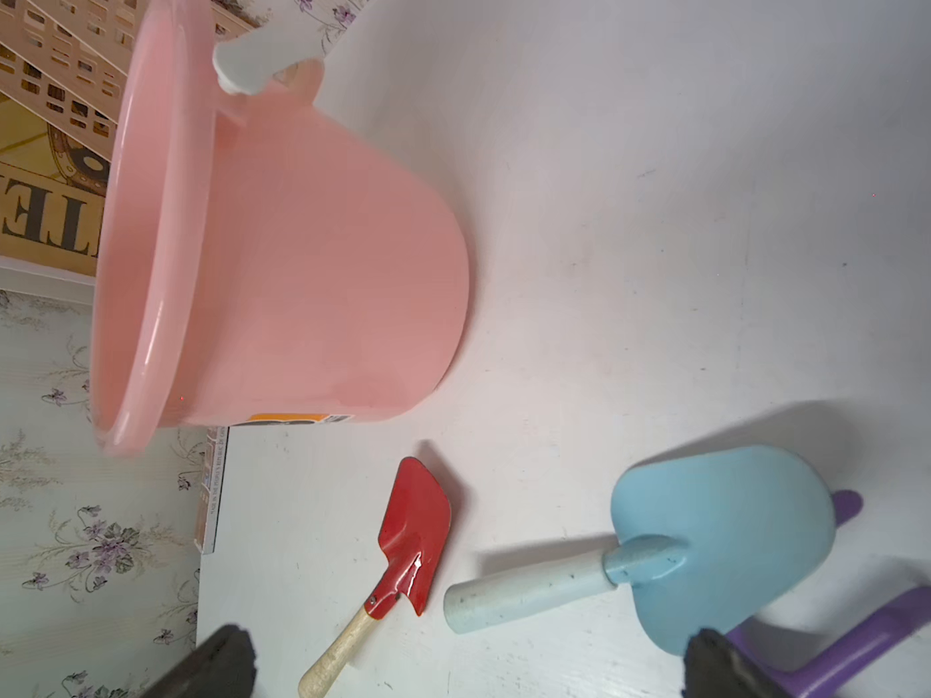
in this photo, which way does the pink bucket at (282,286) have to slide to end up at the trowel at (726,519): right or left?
right
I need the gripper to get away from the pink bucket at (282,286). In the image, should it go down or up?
down
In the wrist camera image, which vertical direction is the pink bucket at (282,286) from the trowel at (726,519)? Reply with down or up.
up
